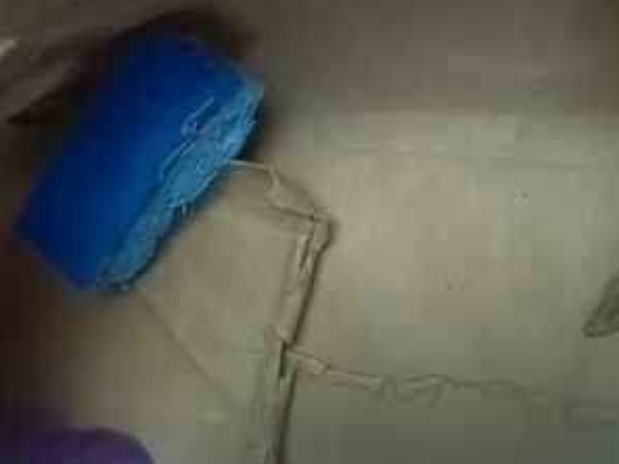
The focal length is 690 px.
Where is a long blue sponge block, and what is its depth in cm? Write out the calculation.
Pixel: (141, 157)
Endpoints: (63, 275), (213, 53)
Span in the image = sqrt((213 - 63)^2 + (275 - 53)^2) = 268 px
Actual span ≈ 7.2 cm
Depth = focal length * actual span / span in the image = 690 * 7.2 / 268 = 18.5 cm
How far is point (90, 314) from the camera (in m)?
0.206
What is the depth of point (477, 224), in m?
0.199
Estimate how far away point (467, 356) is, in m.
0.196
